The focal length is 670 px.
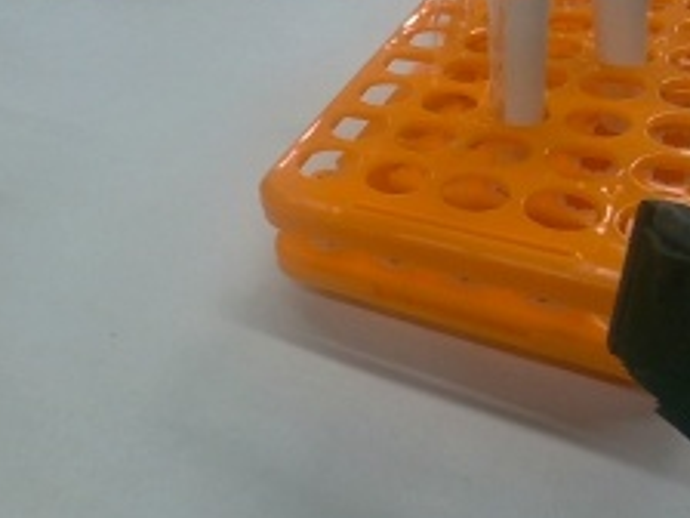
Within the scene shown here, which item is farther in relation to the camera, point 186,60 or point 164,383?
point 186,60

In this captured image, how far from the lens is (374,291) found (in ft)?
0.685

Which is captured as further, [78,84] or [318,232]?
[78,84]

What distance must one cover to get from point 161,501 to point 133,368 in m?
0.050

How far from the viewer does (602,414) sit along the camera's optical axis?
7.57 inches

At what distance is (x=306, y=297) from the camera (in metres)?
0.232

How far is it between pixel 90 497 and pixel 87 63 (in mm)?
303

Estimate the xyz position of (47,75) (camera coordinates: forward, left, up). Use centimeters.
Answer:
(38.9, 18.4, 11.4)

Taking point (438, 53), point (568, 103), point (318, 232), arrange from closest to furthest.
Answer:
1. point (318, 232)
2. point (568, 103)
3. point (438, 53)

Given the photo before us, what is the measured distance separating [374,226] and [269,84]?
0.192 m

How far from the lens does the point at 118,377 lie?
8.28 inches

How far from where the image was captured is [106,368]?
0.214 m

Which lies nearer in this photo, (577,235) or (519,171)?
(577,235)

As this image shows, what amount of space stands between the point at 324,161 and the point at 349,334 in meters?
0.064

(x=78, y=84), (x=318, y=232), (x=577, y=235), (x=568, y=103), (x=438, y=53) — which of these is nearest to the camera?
(x=577, y=235)

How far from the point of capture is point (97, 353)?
218 mm

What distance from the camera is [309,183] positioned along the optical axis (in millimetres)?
200

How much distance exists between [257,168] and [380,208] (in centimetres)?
11.9

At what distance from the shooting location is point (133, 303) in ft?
0.771

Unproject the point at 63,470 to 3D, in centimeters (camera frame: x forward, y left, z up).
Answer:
(18.6, 8.1, -6.1)

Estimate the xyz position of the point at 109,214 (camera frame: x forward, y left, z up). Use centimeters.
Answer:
(27.7, 10.1, 1.9)

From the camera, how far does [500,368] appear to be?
205 millimetres

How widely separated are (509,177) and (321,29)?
240 millimetres
